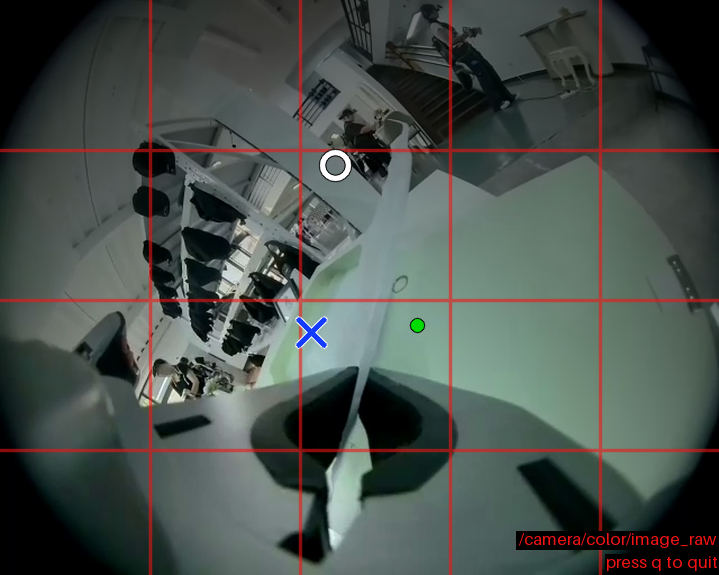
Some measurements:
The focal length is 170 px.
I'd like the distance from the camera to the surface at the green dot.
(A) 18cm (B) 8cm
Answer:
(A)
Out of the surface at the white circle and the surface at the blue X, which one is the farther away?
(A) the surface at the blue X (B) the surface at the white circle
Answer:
(B)
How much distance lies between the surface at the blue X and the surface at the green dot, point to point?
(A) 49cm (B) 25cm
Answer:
(B)
